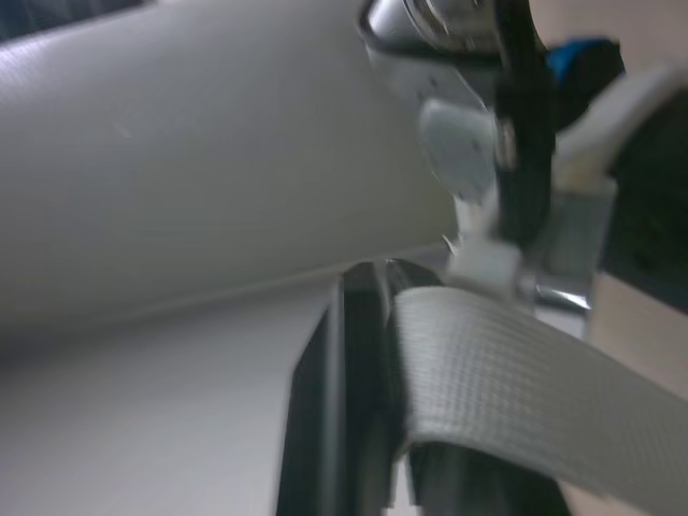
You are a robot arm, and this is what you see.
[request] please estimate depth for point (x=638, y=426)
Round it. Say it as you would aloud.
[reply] seven centimetres
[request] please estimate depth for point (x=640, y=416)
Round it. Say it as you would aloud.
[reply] seven centimetres
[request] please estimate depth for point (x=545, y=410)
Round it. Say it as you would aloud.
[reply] six centimetres
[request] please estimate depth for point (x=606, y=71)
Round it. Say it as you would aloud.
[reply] fifteen centimetres
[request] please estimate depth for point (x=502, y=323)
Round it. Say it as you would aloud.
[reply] seven centimetres
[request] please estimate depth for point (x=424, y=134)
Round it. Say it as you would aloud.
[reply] nineteen centimetres
